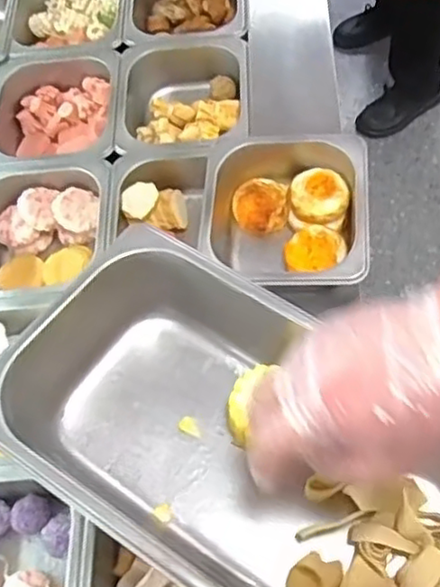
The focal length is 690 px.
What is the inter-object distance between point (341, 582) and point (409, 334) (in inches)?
6.88

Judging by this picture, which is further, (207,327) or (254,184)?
(254,184)

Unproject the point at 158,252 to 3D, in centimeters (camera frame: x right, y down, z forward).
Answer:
(-4.1, -2.9, 48.1)

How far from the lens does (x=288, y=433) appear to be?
1.100 ft

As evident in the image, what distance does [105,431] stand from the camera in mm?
487

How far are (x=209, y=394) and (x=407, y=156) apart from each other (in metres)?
1.359

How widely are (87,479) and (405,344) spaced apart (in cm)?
23.6

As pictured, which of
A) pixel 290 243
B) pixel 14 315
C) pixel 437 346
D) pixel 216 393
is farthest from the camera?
pixel 14 315

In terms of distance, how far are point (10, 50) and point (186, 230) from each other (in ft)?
1.226

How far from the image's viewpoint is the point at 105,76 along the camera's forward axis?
92.9 cm

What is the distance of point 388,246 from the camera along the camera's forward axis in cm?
160.9

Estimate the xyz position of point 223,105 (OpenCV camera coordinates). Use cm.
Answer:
(0.5, -23.2, 84.1)

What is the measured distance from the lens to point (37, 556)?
0.709 meters

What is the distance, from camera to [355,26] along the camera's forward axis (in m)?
1.922

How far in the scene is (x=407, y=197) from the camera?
1.641 metres

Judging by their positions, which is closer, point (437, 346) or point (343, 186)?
point (437, 346)

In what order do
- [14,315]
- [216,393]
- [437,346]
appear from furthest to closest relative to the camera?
1. [14,315]
2. [216,393]
3. [437,346]

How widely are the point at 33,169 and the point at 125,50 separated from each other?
20.9 centimetres

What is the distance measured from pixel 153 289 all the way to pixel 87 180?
38.3 centimetres

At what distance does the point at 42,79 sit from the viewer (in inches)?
37.64

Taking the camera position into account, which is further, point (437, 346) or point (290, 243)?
point (290, 243)

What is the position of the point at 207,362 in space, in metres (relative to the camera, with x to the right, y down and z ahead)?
(-0.008, 0.050, 0.510)

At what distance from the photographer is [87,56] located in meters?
0.935
